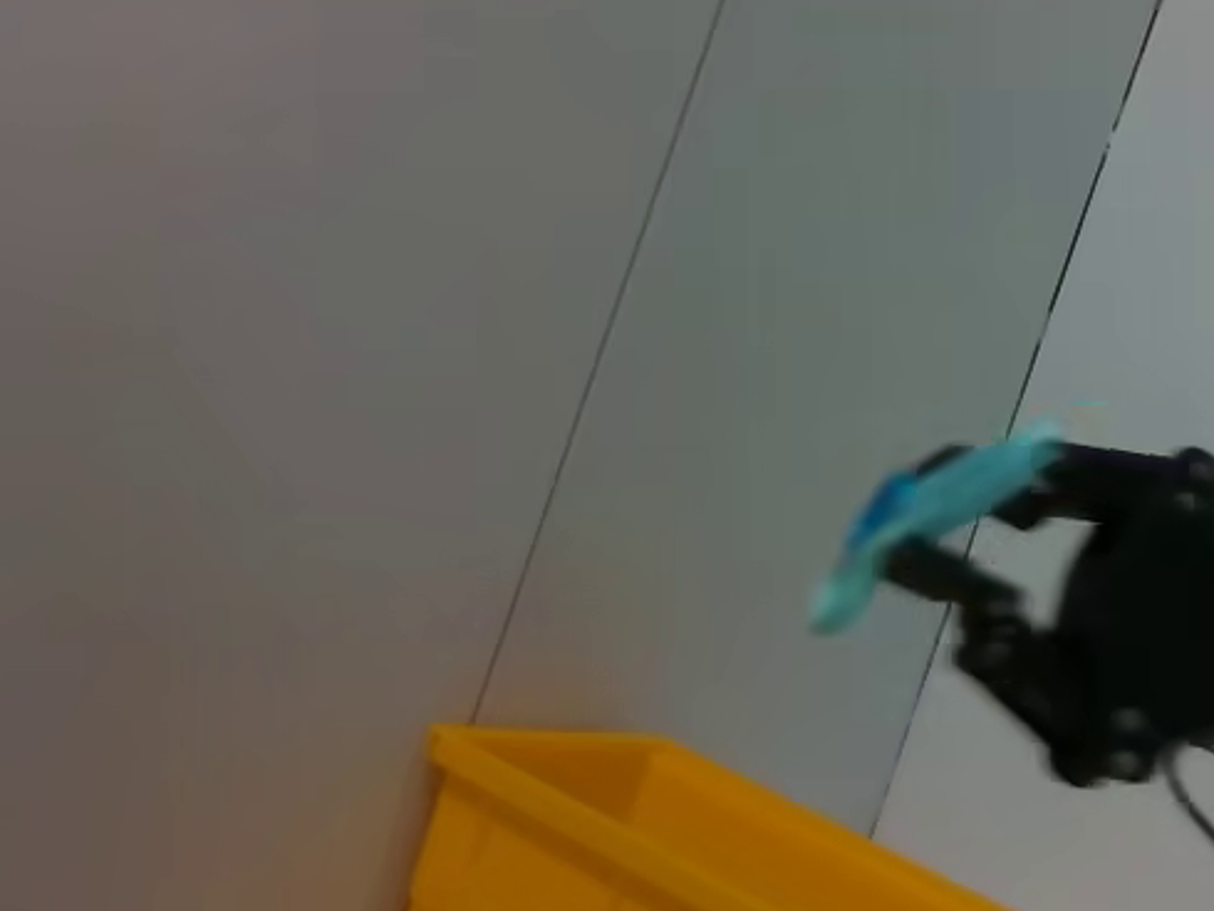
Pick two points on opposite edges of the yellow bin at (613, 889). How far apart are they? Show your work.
Actual size ~ 20.9 cm
Edges: (413, 879), (997, 907)
Size in pixels = sqrt((997 - 413)**2 + (907 - 879)**2) = 585 px
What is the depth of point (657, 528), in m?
0.618
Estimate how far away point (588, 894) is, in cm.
48.9
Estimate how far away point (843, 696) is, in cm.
81.4
